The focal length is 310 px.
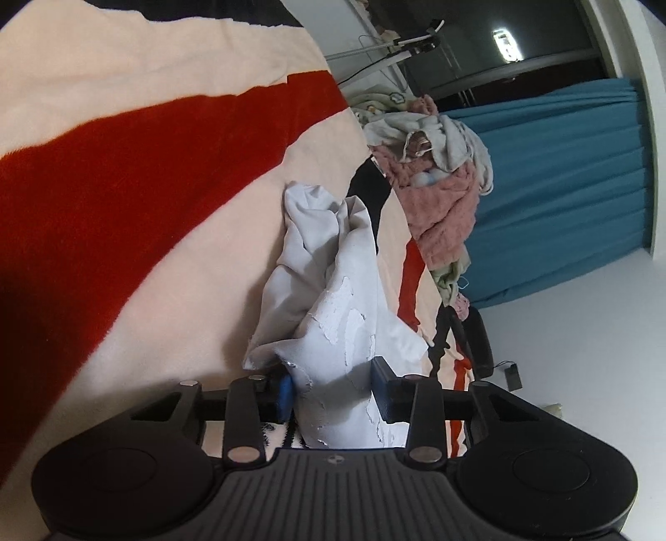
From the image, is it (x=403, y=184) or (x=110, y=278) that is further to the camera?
(x=403, y=184)

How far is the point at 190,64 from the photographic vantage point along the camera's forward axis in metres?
0.163

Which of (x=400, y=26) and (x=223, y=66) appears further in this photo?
(x=400, y=26)

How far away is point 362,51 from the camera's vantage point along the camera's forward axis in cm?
118.4

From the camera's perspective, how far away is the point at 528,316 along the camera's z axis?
6.467ft

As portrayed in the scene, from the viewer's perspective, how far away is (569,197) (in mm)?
1562

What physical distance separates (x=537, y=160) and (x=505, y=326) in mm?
1189

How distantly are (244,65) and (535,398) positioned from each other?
77.56 inches

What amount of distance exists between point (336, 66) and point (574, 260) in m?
2.091

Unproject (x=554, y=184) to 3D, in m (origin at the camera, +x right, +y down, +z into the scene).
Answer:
(1.396, -0.672, 1.556)

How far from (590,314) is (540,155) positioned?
1124 millimetres

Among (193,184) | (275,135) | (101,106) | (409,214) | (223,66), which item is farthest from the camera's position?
(409,214)

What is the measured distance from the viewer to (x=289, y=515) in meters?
0.046

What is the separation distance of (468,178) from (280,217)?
1.156m

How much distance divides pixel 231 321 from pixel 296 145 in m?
0.224

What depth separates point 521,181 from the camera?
160.2cm

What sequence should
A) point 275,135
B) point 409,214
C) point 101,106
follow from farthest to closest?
point 409,214
point 275,135
point 101,106

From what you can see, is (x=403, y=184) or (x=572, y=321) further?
(x=572, y=321)

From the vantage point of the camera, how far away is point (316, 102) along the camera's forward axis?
0.388 m

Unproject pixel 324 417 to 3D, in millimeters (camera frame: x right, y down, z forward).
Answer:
(-6, 59, 136)

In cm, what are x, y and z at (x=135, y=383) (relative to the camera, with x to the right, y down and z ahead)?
(-8.1, 3.8, 10.3)

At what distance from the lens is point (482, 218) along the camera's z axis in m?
1.812

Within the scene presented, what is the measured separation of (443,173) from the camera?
46.10 inches
